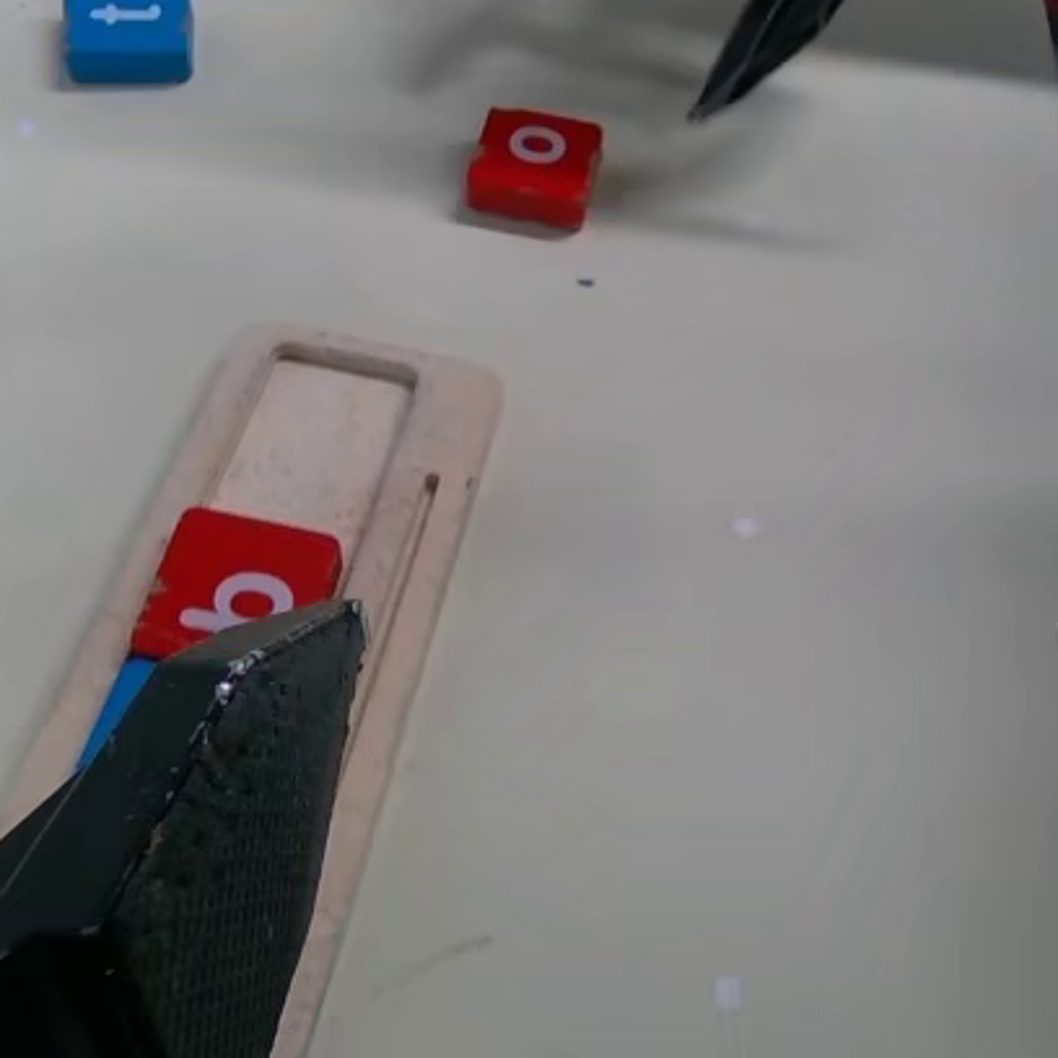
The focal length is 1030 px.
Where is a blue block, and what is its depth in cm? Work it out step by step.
Pixel: (130, 27)
Edges: (66, 31), (190, 31)
Apparent size = 190 - 66 = 124 px
Real size ≈ 2.9 cm
Depth = focal length · real size / apparent size = 1030 · 2.9 / 124 = 24.1 cm
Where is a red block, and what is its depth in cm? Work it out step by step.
Pixel: (532, 169)
Edges: (474, 153), (591, 179)
Apparent size = √((591 - 474)² + (179 - 153)²) = 120 px
Real size ≈ 2.9 cm
Depth = focal length · real size / apparent size = 1030 · 2.9 / 120 = 24.9 cm
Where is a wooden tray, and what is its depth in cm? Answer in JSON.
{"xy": [353, 442], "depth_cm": 21.4}
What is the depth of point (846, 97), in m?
0.29
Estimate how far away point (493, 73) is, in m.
0.28
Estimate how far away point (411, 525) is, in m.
0.21
